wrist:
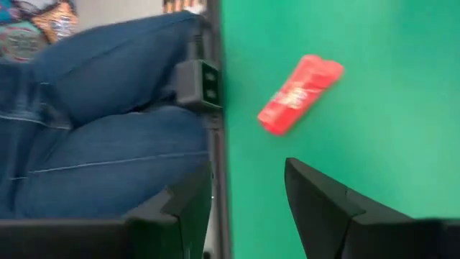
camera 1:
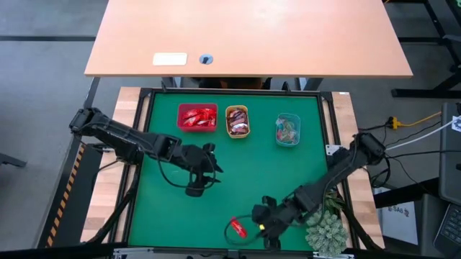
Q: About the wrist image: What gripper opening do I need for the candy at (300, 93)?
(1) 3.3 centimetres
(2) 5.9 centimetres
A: 1
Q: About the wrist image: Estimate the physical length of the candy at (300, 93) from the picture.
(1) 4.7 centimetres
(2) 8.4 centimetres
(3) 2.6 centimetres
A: 2
